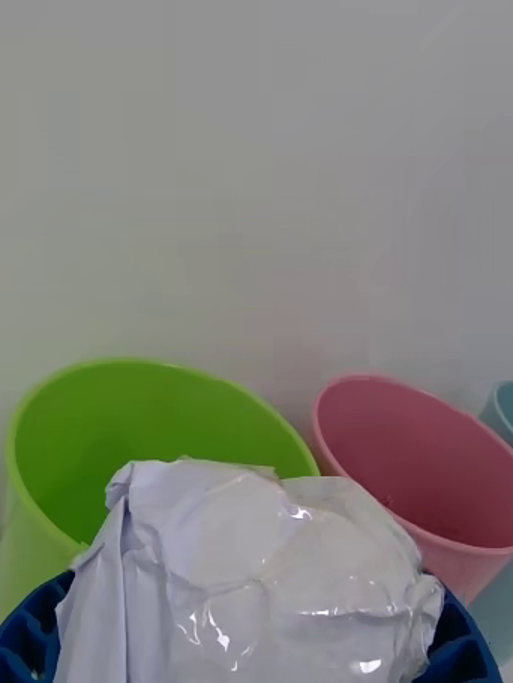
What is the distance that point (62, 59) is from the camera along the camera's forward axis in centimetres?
33.0

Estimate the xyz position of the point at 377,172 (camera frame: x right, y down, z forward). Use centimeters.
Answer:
(8.7, -12.1, 43.7)

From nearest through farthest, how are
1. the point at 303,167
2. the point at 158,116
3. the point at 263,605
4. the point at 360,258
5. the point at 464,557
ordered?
the point at 263,605
the point at 464,557
the point at 158,116
the point at 303,167
the point at 360,258

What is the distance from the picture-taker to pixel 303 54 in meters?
0.374

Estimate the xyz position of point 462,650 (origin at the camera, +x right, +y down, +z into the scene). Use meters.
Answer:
(0.034, 0.052, 0.095)

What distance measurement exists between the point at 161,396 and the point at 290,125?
7.68 inches

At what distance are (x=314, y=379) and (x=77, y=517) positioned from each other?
22.8 centimetres

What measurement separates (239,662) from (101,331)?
355mm

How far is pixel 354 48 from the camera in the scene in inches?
15.10

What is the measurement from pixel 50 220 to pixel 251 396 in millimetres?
165

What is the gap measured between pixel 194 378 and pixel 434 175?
244 millimetres

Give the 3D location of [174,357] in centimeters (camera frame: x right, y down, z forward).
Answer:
(-6.2, 1.2, 45.0)

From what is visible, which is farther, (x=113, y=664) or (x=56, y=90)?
(x=56, y=90)

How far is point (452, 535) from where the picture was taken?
447 millimetres

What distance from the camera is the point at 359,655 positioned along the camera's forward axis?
0.086 m

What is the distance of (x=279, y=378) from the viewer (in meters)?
0.501

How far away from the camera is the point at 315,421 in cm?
37.7

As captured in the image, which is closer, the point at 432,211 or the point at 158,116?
the point at 158,116

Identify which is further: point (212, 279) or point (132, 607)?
point (212, 279)

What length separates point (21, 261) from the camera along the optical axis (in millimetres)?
373

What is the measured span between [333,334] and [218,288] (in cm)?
11.8

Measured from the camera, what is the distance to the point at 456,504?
17.71 inches

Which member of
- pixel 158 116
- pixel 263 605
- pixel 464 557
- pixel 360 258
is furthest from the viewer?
pixel 360 258
